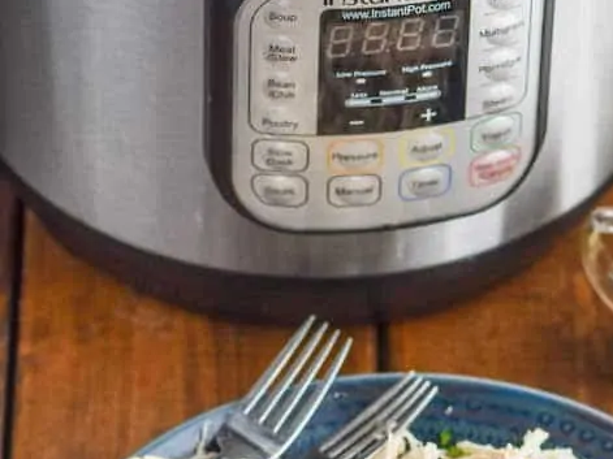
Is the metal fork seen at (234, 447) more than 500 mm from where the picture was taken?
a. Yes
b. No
a
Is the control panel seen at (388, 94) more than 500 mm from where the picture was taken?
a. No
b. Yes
b
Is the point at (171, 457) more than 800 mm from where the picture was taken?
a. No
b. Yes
b
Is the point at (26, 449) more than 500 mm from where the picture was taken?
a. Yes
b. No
a
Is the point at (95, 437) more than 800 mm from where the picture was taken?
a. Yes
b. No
a
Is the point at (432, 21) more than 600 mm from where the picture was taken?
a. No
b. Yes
b
